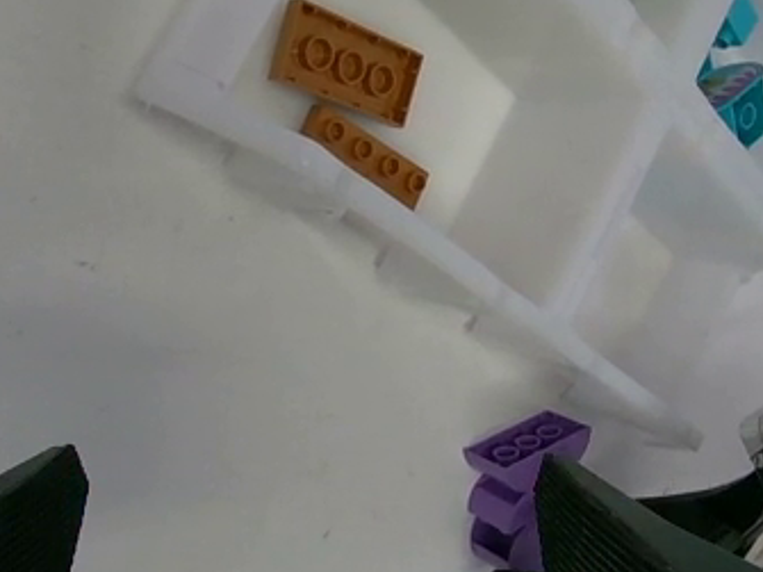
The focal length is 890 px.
**Is the orange legos located at (345, 60) beyond where the jaws end up after a 4 inches advance along their pointing direction?**
Yes.

